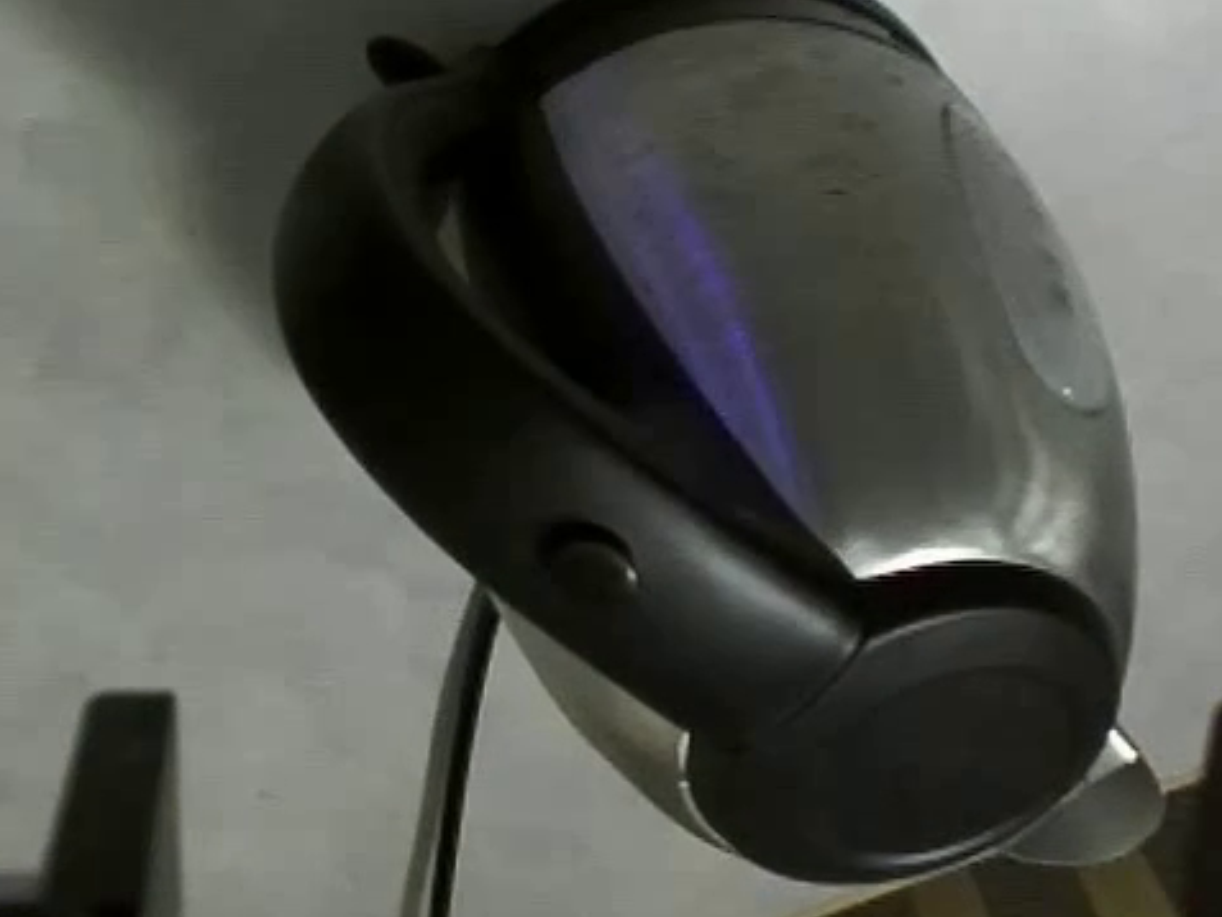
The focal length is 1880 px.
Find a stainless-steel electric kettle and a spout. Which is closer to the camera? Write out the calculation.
Stainless-steel electric kettle: pixel (885, 311), depth ≈ 37.5 cm
Spout: pixel (1100, 815), depth ≈ 41.9 cm
Compare the depths: 37.5 < 41.9
Answer: stainless-steel electric kettle
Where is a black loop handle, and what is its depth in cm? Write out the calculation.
Location: (475, 426)
Edge pixels: (325, 142), (759, 729)
Size in the image = √((759 - 325)² + (729 - 142)²) = 730 px
Real size ≈ 14.1 cm
Distance from the camera = focal length × real size / size in the image = 1880 × 14.1 / 730 = 36.3 cm
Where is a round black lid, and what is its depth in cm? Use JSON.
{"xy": [926, 736], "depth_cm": 35.8}
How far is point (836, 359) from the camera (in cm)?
36.8
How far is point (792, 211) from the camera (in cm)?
39.3
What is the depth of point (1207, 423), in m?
0.584
